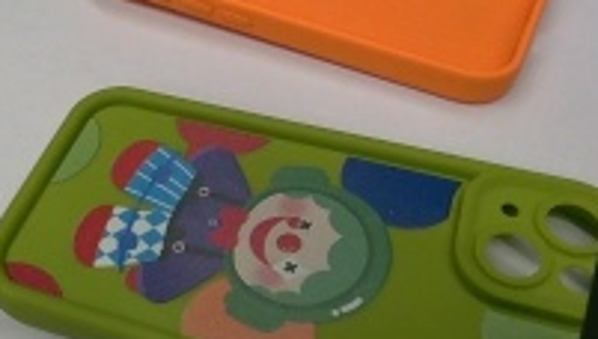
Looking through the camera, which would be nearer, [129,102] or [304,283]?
[304,283]

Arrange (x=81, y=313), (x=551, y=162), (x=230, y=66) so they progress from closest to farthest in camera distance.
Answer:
(x=81, y=313), (x=551, y=162), (x=230, y=66)

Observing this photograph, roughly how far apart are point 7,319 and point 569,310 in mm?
133

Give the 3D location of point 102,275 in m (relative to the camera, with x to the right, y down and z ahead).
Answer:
(-0.048, 0.026, 0.151)

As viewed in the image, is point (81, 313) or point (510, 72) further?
point (510, 72)

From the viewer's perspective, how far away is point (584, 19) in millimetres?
234

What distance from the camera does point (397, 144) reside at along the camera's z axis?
182 millimetres

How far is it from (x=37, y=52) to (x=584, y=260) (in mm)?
178

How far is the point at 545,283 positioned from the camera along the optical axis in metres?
0.156

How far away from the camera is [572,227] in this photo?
16.9cm

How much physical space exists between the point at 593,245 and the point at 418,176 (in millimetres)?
43

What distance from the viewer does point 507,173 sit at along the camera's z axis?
176mm

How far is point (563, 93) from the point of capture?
0.694ft

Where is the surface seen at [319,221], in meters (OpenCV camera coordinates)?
(0.005, 0.013, 0.165)

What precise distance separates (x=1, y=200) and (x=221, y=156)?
6.6 centimetres

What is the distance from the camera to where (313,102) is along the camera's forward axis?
0.206 meters

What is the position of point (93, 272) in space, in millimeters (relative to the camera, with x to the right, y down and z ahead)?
(-50, 25, 152)

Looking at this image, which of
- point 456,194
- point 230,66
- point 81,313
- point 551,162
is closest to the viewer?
point 81,313

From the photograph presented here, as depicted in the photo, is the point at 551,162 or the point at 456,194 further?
the point at 551,162

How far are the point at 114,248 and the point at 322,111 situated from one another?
80mm

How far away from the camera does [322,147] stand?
0.180m

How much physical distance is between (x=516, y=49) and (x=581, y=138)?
0.039 meters

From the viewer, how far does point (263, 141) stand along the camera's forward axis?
18.1 centimetres
